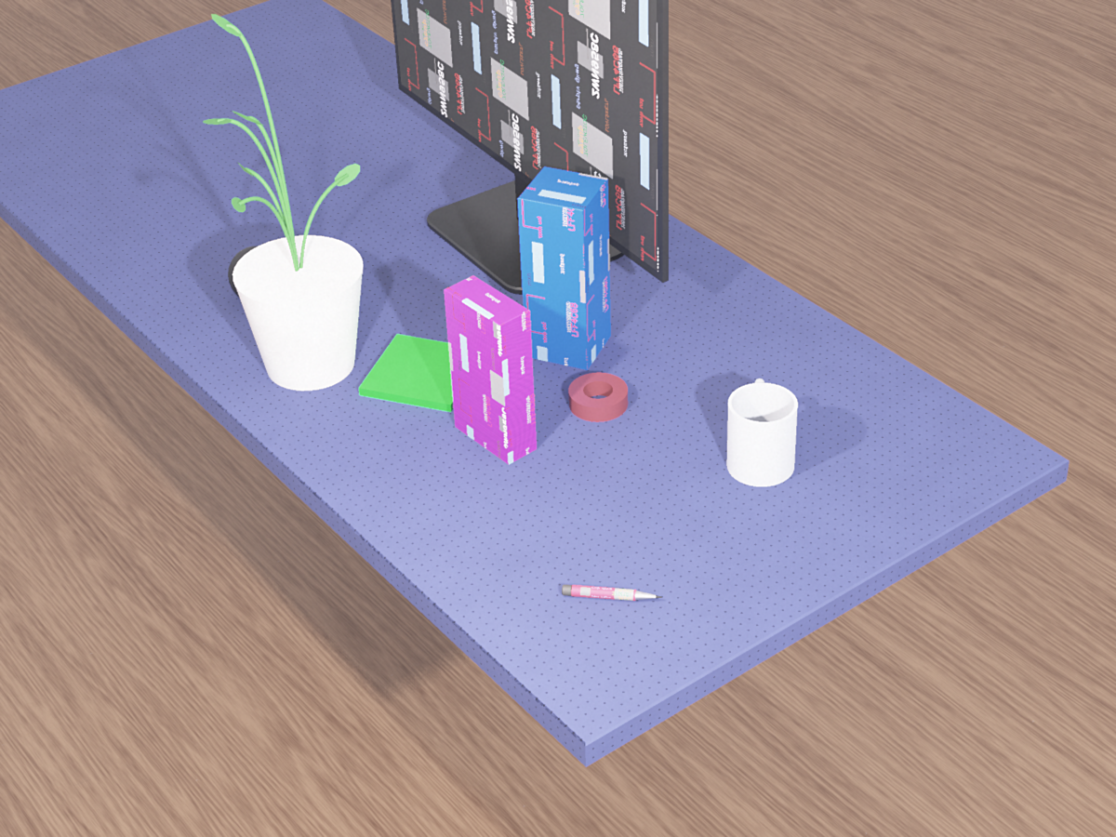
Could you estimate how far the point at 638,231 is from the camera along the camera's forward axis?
2148mm

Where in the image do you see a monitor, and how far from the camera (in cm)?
(547, 112), 222.2 cm

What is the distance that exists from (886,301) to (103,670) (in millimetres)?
1548

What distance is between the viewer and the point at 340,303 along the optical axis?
2.086 metres

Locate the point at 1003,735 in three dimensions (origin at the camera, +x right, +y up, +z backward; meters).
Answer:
(0.613, -0.435, -2.700)

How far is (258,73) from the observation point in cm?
197.1

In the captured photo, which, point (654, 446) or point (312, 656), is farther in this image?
point (312, 656)

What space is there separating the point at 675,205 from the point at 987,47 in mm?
957

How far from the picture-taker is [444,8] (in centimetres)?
234.1

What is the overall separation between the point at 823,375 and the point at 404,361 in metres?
0.461

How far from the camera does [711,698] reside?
2773 mm

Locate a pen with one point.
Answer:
[605, 592]

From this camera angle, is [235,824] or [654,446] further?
[235,824]

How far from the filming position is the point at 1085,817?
257.9cm

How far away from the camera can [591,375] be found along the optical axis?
212.4 cm

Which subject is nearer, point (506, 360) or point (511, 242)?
point (506, 360)

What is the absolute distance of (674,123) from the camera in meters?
4.113

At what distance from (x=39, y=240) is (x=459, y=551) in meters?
0.817

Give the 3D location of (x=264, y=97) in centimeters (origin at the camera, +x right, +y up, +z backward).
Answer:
(-29.7, 32.5, -198.7)
